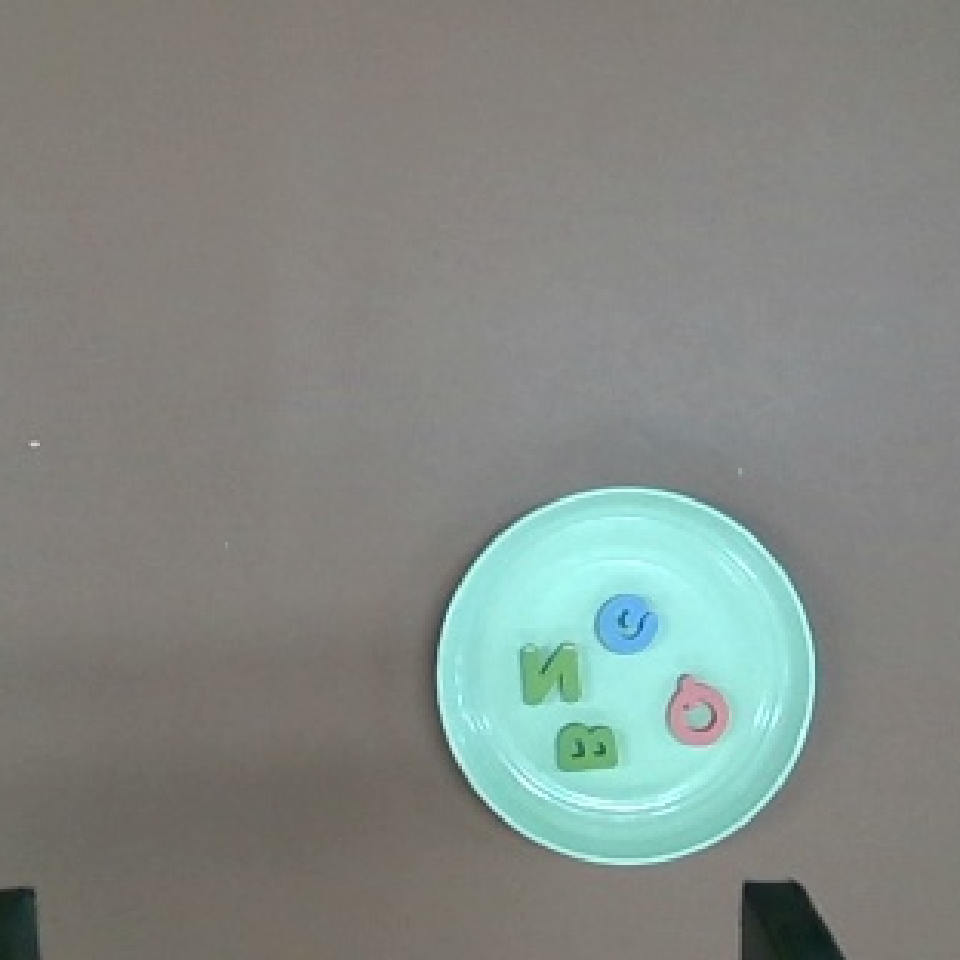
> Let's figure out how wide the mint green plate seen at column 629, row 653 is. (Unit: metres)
0.199 metres.
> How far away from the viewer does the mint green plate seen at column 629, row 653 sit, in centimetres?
64.6 centimetres.
